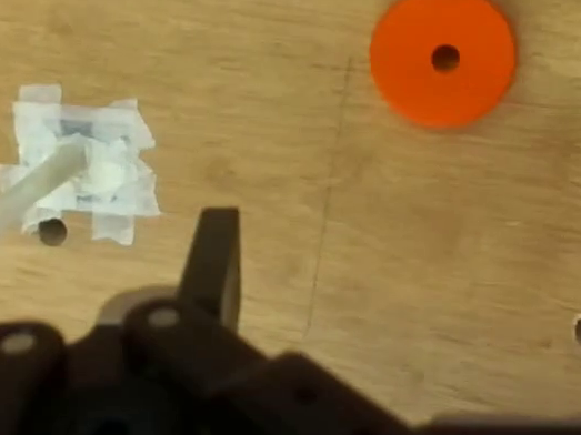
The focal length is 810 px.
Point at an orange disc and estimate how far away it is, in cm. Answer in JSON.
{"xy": [440, 44], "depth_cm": 20.9}
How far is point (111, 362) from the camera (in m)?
0.113
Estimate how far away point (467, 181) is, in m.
0.225
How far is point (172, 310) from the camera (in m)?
0.114
